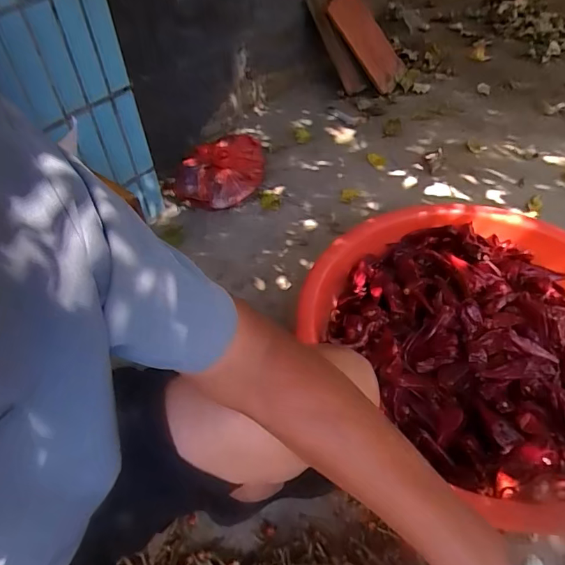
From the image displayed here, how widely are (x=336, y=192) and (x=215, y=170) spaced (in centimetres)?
33.5

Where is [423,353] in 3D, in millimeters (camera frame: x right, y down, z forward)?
(220, 111, 716)

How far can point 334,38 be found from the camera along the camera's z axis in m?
1.499

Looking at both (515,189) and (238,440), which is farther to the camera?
(515,189)

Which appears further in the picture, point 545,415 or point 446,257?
point 446,257

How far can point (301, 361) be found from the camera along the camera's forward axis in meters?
0.328

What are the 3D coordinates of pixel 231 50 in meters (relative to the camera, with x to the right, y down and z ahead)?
(-0.145, -0.657, 1.297)

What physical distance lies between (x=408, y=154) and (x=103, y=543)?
123.2 cm

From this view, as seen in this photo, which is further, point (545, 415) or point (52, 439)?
point (545, 415)

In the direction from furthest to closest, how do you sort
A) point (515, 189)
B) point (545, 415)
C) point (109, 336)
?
point (515, 189)
point (545, 415)
point (109, 336)

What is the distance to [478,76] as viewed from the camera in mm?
1555

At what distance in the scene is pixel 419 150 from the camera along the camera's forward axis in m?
1.359

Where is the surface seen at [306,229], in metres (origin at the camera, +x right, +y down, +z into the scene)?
(0.063, -0.139, 1.193)

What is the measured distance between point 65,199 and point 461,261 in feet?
2.406

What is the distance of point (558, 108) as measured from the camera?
142.9 centimetres

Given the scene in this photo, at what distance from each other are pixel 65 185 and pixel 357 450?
0.759 feet

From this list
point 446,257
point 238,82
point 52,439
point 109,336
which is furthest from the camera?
point 238,82

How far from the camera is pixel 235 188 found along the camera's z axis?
1.234 meters

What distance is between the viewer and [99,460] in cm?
34.6

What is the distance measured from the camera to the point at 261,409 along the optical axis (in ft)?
1.096

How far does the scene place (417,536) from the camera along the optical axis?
0.269m

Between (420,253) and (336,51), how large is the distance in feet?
3.159

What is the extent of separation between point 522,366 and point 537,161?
2.858ft
